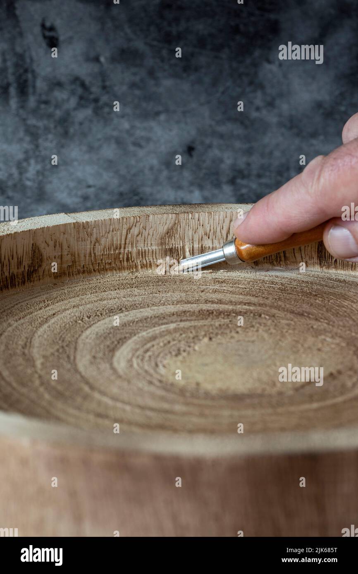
depth of the wood carving tool located at <251, 251>
Report lengths in cm. Leave out the unit.

39

